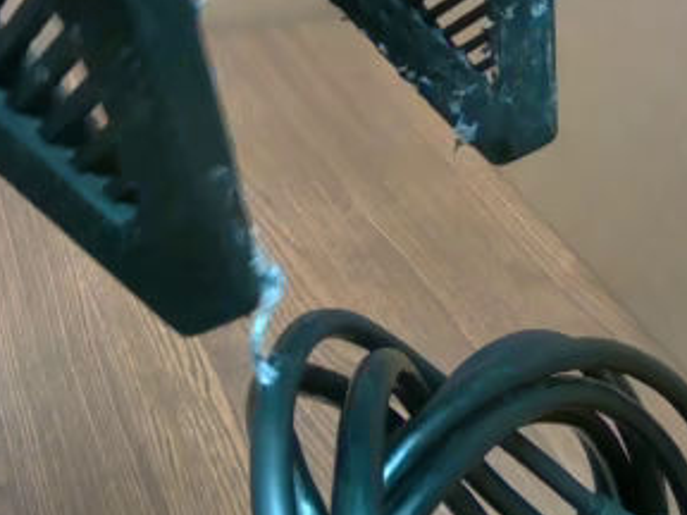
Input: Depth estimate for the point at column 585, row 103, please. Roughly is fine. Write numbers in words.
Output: seventy-two centimetres
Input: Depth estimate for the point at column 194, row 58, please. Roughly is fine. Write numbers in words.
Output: eight centimetres
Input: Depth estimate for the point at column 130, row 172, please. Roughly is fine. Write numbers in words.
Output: eight centimetres
